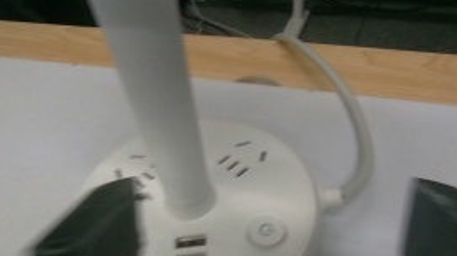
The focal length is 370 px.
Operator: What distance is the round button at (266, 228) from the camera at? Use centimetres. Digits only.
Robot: 15.6
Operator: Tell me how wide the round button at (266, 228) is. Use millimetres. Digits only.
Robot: 16
